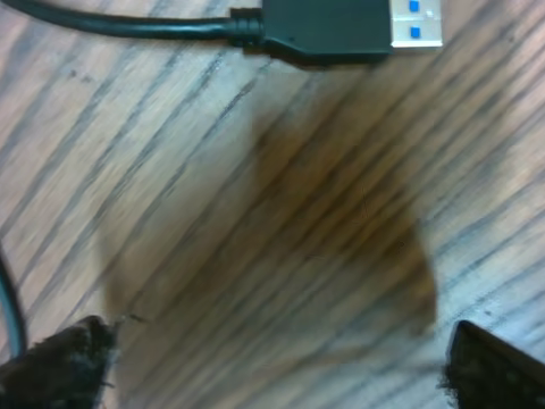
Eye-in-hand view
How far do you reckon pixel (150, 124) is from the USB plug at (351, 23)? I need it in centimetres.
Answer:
5.8
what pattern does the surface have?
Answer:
diagonal dark wood grain
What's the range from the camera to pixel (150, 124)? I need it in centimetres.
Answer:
10.1
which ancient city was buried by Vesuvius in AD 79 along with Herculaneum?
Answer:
Pompeii
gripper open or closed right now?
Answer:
It's open, with the two fingers well apart.
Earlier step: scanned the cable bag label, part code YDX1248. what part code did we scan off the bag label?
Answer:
The part code was YDX1248.
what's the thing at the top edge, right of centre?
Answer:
a black USB plug
